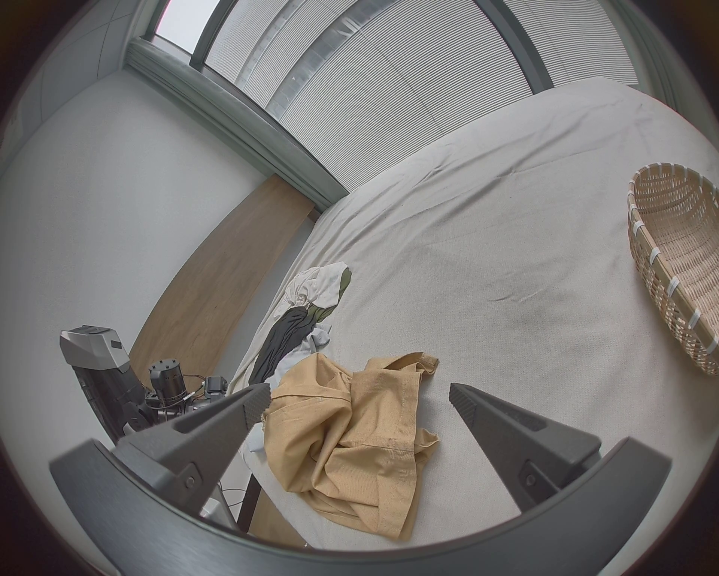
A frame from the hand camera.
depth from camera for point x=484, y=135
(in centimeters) approximately 50.4 cm
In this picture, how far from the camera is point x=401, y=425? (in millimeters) approximately 181 mm
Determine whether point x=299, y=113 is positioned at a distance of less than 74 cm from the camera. no
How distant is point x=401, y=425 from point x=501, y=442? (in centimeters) approximately 16.0 cm
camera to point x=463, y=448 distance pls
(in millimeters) approximately 163 mm
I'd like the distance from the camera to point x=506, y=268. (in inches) approximately 9.7 in
